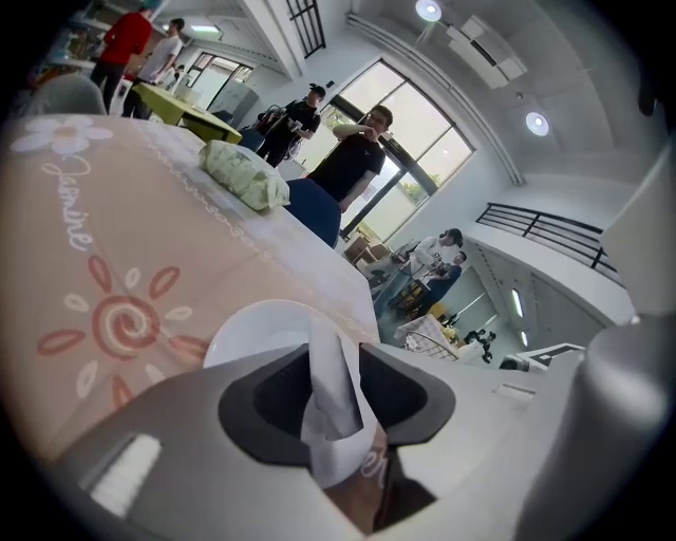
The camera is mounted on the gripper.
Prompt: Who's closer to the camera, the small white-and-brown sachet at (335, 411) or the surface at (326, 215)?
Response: the small white-and-brown sachet at (335, 411)

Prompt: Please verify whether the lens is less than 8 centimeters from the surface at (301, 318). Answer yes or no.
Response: no

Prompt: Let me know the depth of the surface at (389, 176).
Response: 349.8 centimeters

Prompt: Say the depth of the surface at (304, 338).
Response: 14.7 centimeters

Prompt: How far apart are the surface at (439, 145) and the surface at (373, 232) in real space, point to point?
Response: 285.4 centimeters

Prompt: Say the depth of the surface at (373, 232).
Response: 395.0 centimeters

